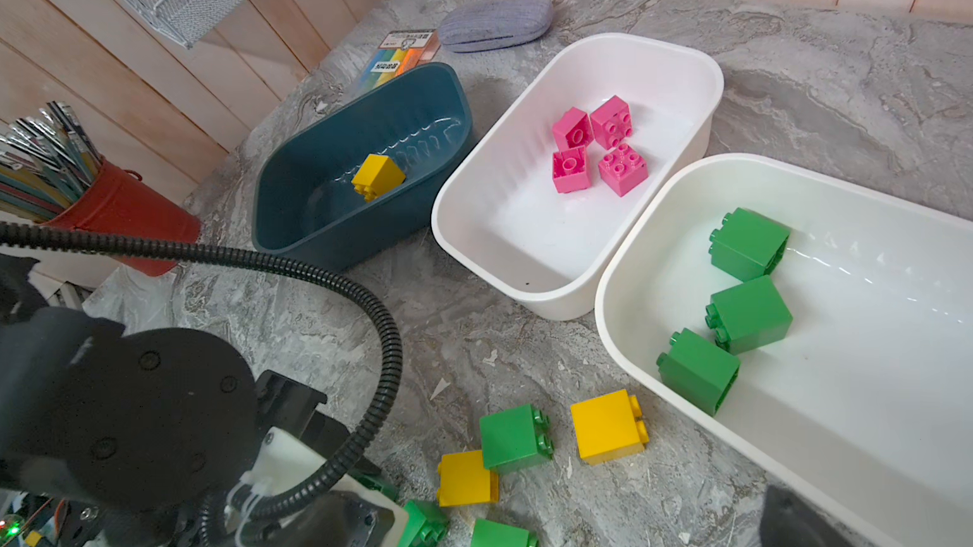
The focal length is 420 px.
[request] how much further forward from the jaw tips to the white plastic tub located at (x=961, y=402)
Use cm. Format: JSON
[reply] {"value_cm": 12.0}
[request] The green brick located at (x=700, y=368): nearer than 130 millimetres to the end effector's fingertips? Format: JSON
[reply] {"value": false}
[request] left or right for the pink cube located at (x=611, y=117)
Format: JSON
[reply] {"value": "right"}
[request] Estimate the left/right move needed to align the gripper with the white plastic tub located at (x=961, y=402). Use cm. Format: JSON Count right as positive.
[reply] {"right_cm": 23.9}
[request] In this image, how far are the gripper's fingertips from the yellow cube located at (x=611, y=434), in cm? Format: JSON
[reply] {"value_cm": 17.9}
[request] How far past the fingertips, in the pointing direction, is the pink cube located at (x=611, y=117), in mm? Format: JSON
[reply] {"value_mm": 341}
